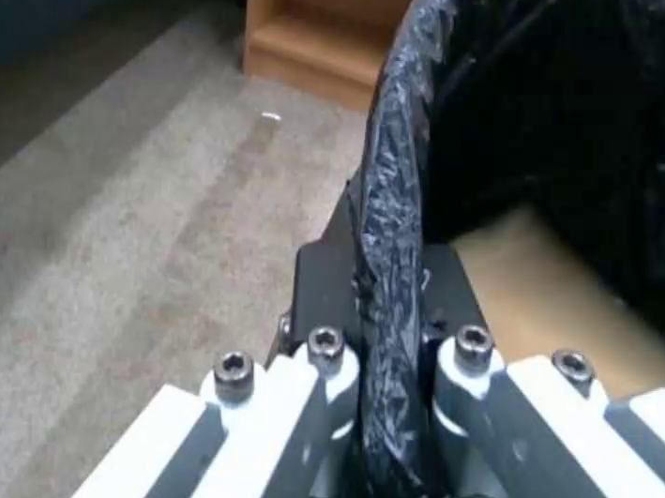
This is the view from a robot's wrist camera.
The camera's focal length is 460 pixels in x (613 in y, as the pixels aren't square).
Input: By how much does the camera's distance to the spot at [611, 150] exceed its distance to the spot at [445, 481]?
A: 11.1 cm
B: 23.4 cm
C: 49.4 cm
D: 104.4 cm
Output: A: 11.1 cm
Input: How far off is the spot at [19, 369] from whoever took this picture?
A: 50.3 cm
B: 311.9 cm
C: 92.4 cm
D: 169.7 cm
Output: A: 50.3 cm
Input: How far does the camera sit from the spot at [174, 301]?
A: 60.6 cm
B: 120.8 cm
C: 30.4 cm
Output: A: 60.6 cm
Input: What's the distance from my viewpoint to the spot at [554, 173]?
A: 21.7 cm
B: 40.3 cm
Output: A: 21.7 cm
Input: How far do you reckon the spot at [445, 481] is from the spot at [174, 301]?
A: 56.3 cm
B: 210.5 cm
C: 108.9 cm
Output: A: 56.3 cm
Input: what is distance of the spot at [410, 364] to the camera
A: 5.0 cm
B: 17.4 cm
C: 32.5 cm
D: 9.4 cm
Output: D: 9.4 cm
Input: Please determine how far apart the spot at [19, 369] and the spot at [360, 435] are.
A: 54.7 cm
B: 25.0 cm
Output: A: 54.7 cm
